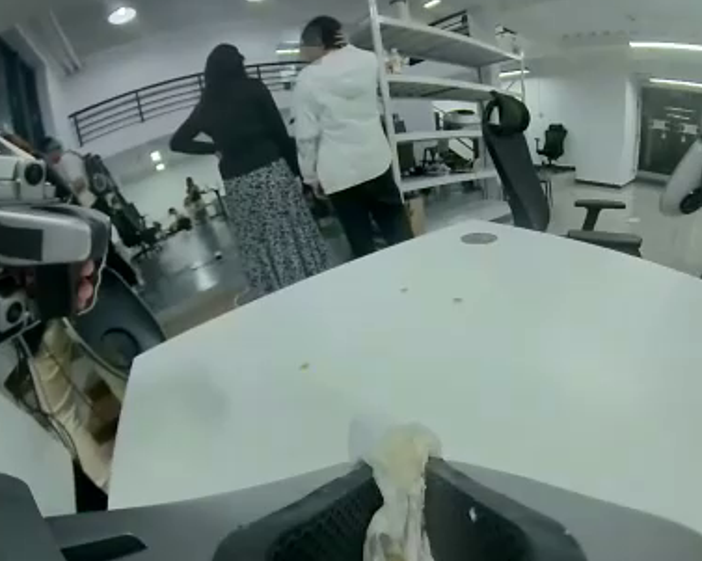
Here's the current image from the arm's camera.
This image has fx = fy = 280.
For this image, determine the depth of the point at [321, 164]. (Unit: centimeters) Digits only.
151.4
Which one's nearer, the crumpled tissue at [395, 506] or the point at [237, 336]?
crumpled tissue at [395, 506]
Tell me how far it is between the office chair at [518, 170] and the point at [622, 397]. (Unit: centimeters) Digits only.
109.2
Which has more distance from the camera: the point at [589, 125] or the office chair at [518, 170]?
point at [589, 125]
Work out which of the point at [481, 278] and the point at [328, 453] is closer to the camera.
point at [328, 453]
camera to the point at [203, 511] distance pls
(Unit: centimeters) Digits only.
13.1
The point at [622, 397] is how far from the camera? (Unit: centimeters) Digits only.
11.9
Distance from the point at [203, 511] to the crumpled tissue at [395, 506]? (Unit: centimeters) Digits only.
12.9
